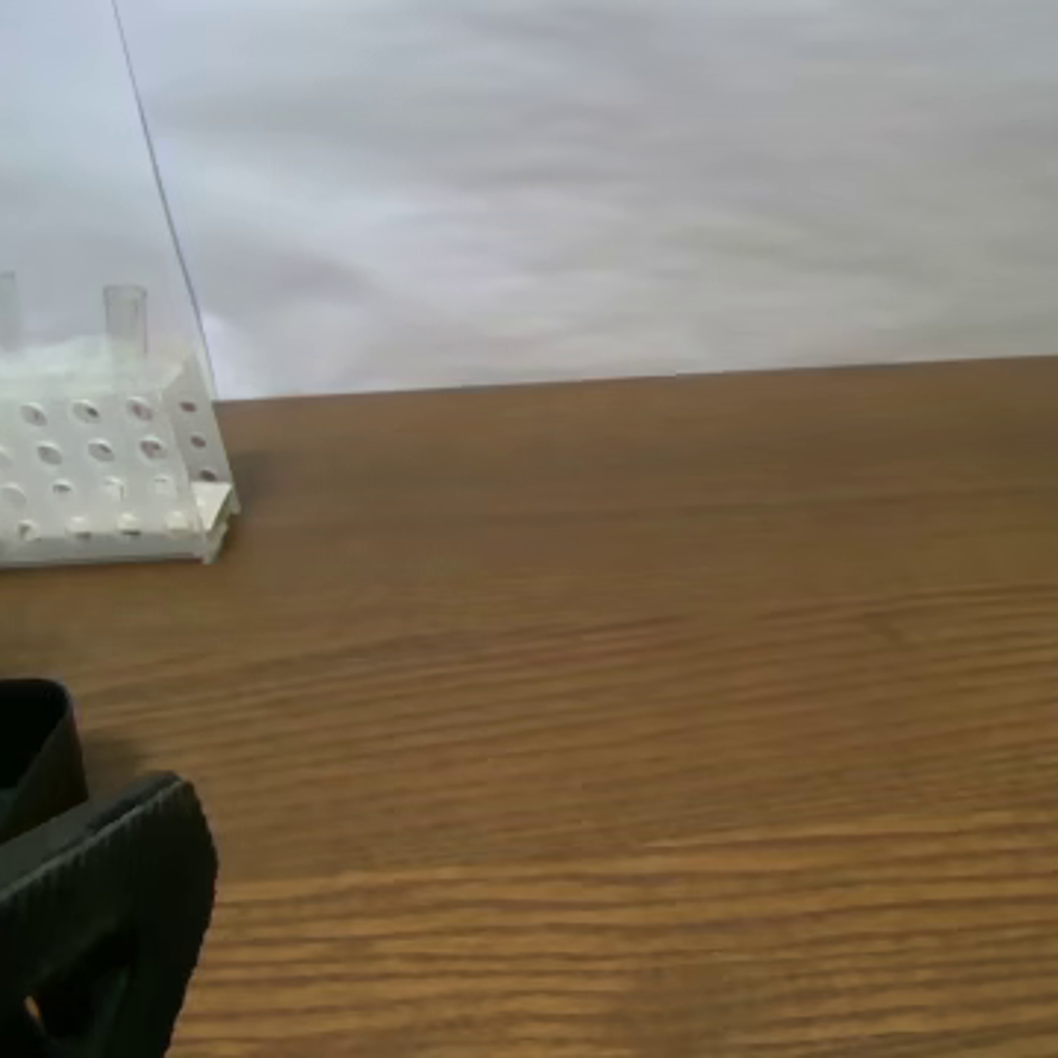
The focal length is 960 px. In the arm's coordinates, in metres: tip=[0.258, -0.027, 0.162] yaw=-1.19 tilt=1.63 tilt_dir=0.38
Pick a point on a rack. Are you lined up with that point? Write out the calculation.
Rack: at (7, 468)
Spot straight below the gripper: below the image
Offset right in the image ≈ -0.320 m
Offset up in the image ≈ 0.291 m
Image right, in the arm's axes = (cos(yaw), sin(yaw)) = (cos(-1.19), sin(-1.19)) = (0.372, -0.928)
Image up, in the arm's axes = (-sin(yaw), cos(yaw)) = (0.928, 0.372)
Move = offset right * image right + offset up * image up = -0.320 * (0.372, -0.928) + 0.291 * (0.928, 0.372) = (0.151, 0.405) m
Goal = tip + move = (0.258, -0.027) + (0.151, 0.405) = (0.409, 0.378) m
Length of the move = sqrt(0.151^2 + 0.405^2) = 0.432 m
Lined up (within 0.02 m)? 0.432 >= 0.02, so no
